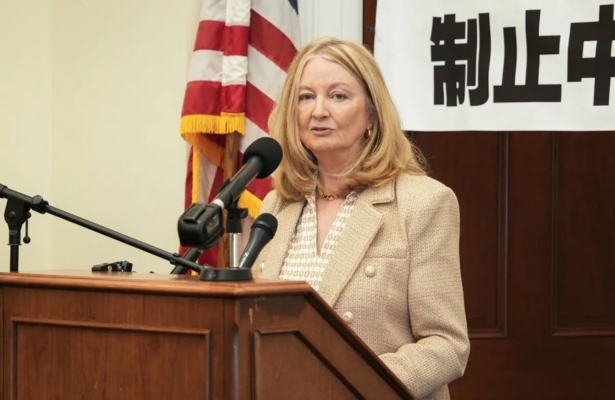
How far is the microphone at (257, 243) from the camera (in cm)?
370.0
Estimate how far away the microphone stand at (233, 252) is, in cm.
352.5
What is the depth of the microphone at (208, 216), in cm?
349.7
